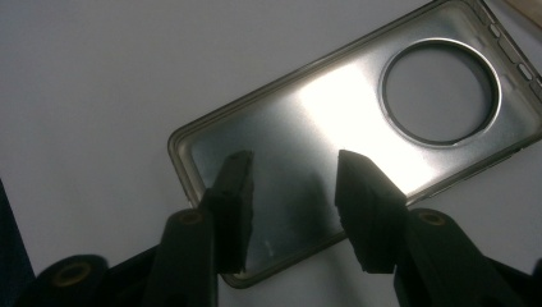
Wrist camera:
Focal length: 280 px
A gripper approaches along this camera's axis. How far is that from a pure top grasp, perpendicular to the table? roughly 10°
